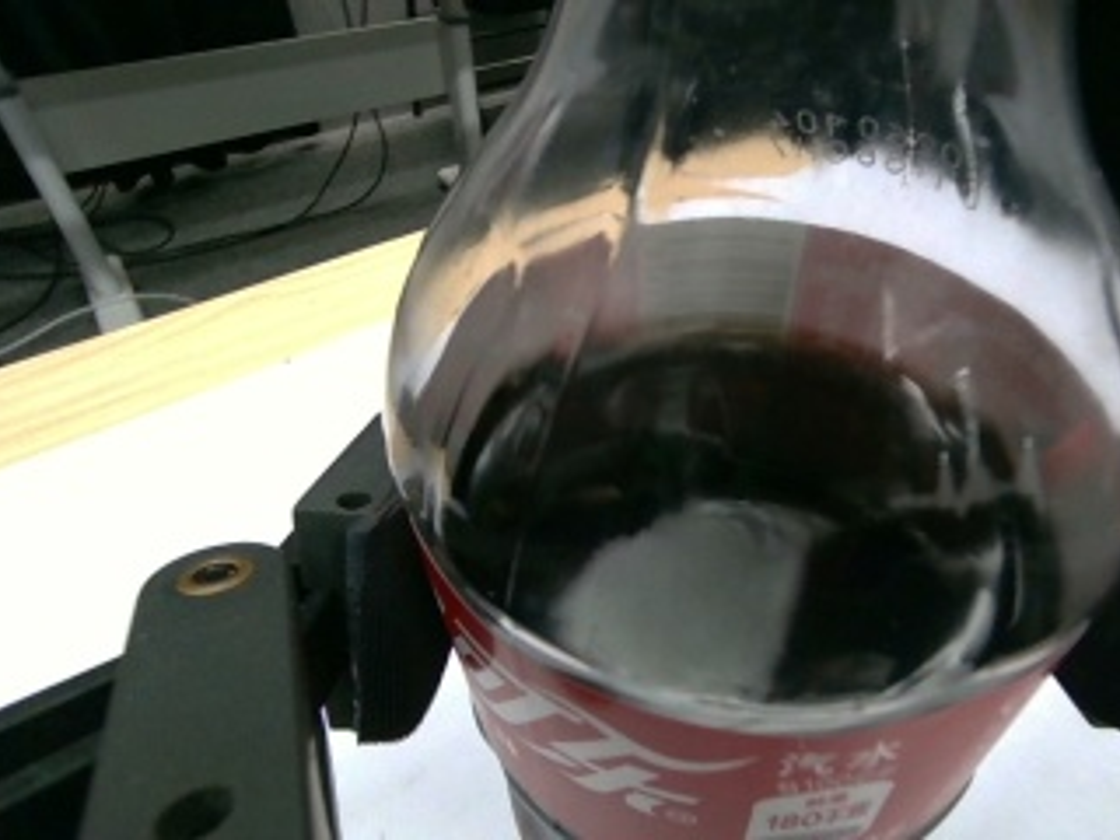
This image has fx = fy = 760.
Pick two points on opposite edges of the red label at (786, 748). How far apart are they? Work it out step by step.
Actual span: about 5.1 cm
Endpoints: (473, 694), (966, 779)
Span in the image = sqrt((966 - 473)^2 + (779 - 694)^2) = 500 px
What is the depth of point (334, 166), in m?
1.878
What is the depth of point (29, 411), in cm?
29.1
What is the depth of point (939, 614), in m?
0.063
